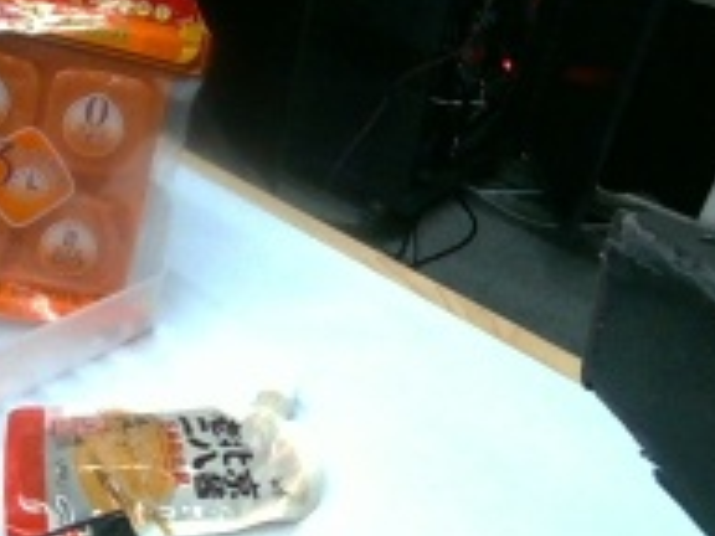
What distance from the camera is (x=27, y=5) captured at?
0.43m

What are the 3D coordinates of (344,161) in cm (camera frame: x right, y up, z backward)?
(-3.4, 24.0, -184.3)

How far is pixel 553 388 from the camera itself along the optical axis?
0.56 metres

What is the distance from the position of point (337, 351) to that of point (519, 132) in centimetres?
187.1

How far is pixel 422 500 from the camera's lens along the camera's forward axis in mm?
451

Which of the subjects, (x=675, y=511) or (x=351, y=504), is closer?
(x=351, y=504)

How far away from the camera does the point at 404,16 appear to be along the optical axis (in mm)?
1667

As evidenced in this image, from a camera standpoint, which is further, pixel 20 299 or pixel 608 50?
pixel 608 50

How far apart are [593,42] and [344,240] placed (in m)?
1.37

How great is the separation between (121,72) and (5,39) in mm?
69

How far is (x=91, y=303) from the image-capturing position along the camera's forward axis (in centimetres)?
49.8

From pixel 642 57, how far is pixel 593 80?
21.1 centimetres

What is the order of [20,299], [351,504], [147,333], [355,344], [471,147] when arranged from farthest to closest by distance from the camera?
[471,147]
[355,344]
[147,333]
[20,299]
[351,504]

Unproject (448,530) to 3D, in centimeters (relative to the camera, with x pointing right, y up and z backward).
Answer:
(4.4, -13.3, -43.9)

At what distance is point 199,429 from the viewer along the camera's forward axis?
0.44 metres

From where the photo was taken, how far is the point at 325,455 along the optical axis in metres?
0.46

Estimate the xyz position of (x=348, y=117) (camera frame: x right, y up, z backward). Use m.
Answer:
(-0.024, 0.329, -1.776)

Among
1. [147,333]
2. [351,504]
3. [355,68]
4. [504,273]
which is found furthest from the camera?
[504,273]

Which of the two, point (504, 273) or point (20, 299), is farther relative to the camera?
point (504, 273)

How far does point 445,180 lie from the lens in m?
2.06

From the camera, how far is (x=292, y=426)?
18.06 inches

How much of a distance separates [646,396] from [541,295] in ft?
5.96

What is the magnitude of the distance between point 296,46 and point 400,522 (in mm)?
1377
